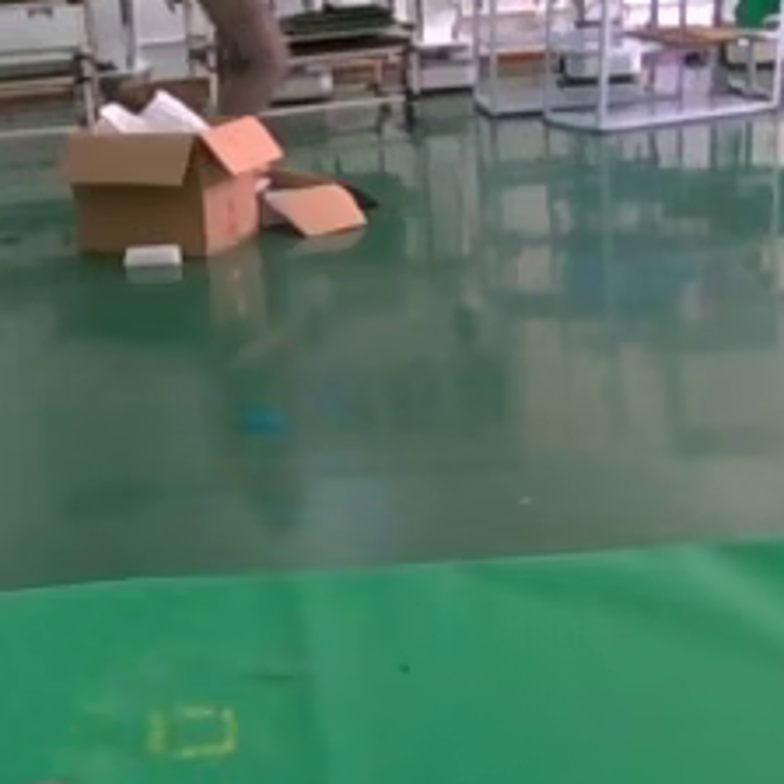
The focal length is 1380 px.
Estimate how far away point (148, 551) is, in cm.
266.3
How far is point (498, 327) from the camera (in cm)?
381.5
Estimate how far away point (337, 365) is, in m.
3.588
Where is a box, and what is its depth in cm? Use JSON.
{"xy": [148, 190], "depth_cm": 435.7}
